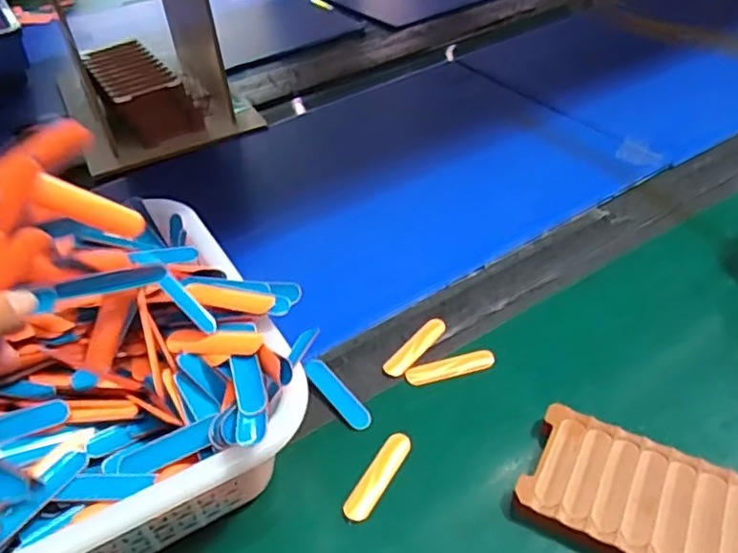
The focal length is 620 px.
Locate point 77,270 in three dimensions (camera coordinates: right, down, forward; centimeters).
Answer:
(-15.2, -0.3, 32.3)

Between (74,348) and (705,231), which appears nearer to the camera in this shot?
(74,348)

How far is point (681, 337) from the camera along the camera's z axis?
0.440 m

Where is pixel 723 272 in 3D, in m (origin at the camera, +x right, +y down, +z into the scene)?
(0.275, -0.003, 0.480)

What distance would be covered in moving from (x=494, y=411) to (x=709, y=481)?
128 millimetres

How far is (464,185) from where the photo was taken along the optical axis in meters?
0.639

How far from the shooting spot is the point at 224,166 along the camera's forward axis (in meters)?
0.673

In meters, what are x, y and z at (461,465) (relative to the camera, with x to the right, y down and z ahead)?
(0.057, 0.117, 0.380)

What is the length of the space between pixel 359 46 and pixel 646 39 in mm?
375

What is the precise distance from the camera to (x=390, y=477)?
14.58 inches

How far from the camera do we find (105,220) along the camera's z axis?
0.991 ft

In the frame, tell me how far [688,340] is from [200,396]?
33.5 centimetres

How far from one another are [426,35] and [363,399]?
2.041 feet

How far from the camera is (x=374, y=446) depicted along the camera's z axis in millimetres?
391

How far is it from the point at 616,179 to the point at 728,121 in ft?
0.475

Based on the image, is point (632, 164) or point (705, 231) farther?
point (632, 164)

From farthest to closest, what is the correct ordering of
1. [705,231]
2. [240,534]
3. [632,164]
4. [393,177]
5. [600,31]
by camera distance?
[600,31]
[393,177]
[632,164]
[705,231]
[240,534]

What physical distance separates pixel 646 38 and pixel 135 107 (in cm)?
57.9

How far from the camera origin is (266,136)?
69.7 centimetres

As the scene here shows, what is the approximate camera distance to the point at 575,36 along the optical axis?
0.751 metres

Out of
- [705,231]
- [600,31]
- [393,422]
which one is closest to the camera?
[393,422]

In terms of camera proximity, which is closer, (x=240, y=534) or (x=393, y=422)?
(x=240, y=534)

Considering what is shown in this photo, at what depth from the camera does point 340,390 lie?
1.365 feet
